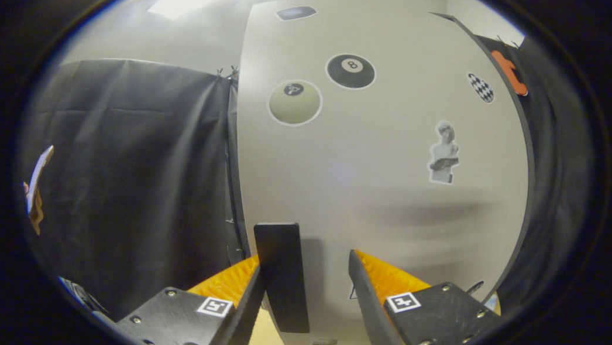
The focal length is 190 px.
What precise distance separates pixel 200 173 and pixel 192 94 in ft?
1.564

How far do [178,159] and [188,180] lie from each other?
0.377 ft

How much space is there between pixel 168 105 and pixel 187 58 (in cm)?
43.7

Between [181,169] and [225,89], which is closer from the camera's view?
[181,169]

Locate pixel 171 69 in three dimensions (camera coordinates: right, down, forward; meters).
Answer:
(-0.671, -0.599, 0.636)

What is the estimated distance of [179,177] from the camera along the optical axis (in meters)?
0.700

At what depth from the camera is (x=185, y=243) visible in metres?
0.662

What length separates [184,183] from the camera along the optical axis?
72.2cm

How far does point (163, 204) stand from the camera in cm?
60.3

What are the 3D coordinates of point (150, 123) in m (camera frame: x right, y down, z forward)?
(-0.641, -0.241, 0.573)

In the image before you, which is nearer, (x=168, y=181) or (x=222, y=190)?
(x=168, y=181)

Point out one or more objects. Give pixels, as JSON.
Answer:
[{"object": "small bust sticker", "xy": [443, 153]}, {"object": "black eight-ball sticker", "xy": [350, 71]}, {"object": "dark upright handle", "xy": [281, 277]}, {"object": "dark oval sticker", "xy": [296, 13]}, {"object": "pale ball sticker", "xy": [295, 102]}, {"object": "chequered sticker", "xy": [481, 88]}]

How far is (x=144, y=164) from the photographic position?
1.786 ft

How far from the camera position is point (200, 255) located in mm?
726

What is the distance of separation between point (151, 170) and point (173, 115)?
12.17 inches

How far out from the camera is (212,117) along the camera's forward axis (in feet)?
2.971

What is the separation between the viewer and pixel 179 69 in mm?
687
